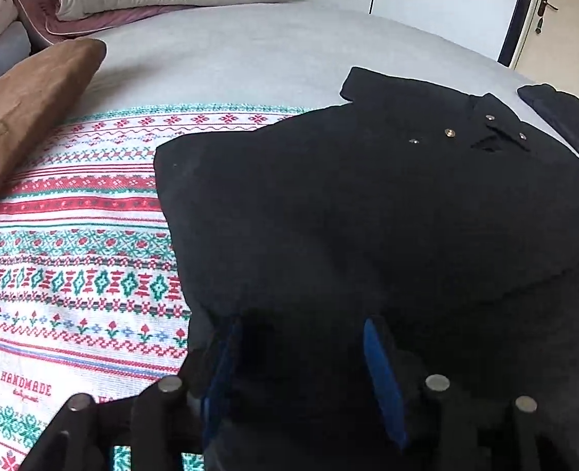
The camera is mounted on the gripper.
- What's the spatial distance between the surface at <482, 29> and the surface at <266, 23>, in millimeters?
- 1597 mm
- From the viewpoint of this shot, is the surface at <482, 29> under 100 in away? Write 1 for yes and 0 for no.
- 1
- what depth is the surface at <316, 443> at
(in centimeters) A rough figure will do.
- 9 cm
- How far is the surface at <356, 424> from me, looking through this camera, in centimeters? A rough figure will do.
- 10 cm
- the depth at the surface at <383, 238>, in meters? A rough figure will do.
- 0.15 m
